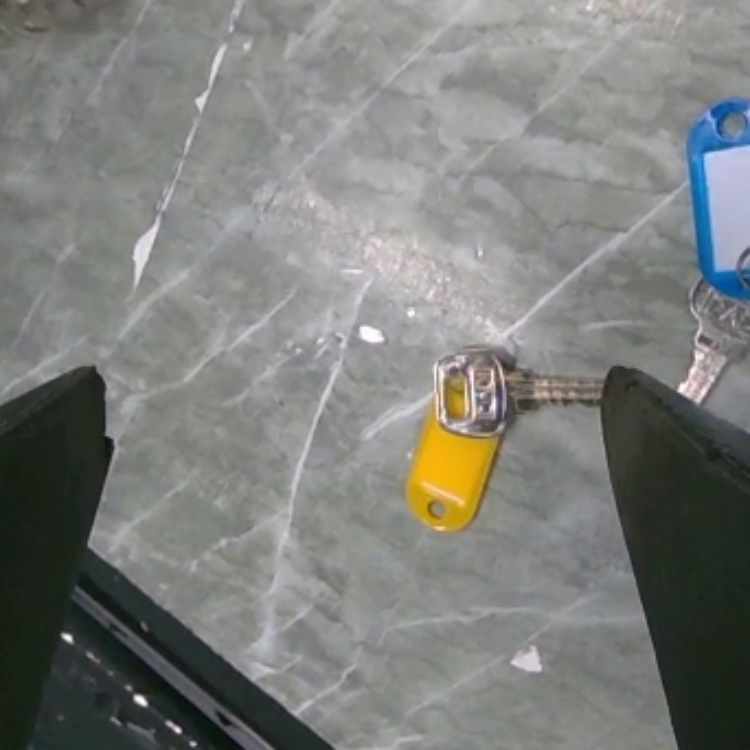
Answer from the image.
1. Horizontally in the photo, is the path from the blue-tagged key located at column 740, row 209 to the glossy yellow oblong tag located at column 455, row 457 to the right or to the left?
left
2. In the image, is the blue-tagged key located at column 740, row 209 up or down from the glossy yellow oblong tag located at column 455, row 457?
up
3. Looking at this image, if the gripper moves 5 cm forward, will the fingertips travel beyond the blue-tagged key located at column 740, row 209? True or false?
false
